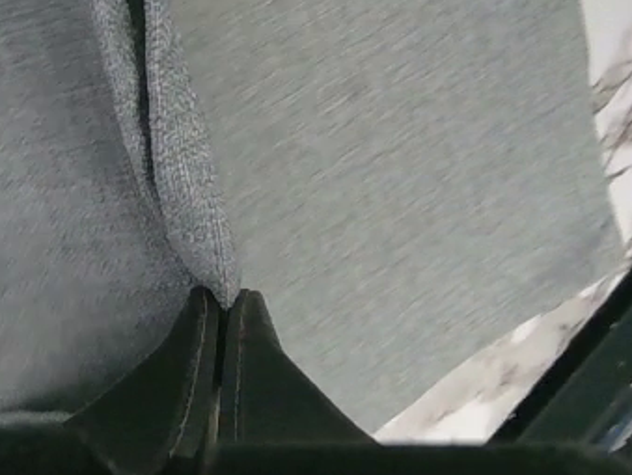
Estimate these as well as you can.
[request] From the camera, how far is the surface at column 90, row 384?
[reply] The camera is 18.8 cm from the surface at column 90, row 384.
[request] From the camera, how far is the surface at column 623, row 271?
[reply] The camera is 31.1 cm from the surface at column 623, row 271.
[request] From the camera, how far is the surface at column 349, row 60?
[reply] The camera is 19.4 cm from the surface at column 349, row 60.
[request] From the camera, how far is the surface at column 172, row 177?
[reply] The camera is 16.4 cm from the surface at column 172, row 177.
[request] From the camera, how far is the surface at column 151, row 442?
[reply] The camera is 7.2 cm from the surface at column 151, row 442.
